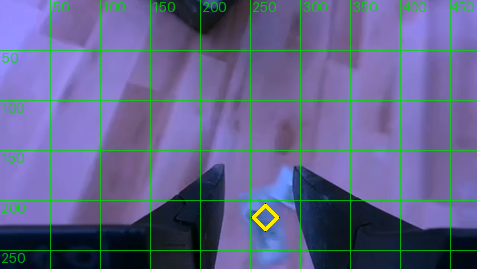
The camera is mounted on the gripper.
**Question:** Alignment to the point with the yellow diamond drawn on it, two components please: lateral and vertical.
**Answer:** 1.1 cm to the right, then 8.0 cm down

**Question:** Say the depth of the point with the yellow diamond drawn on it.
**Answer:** 20.6 cm

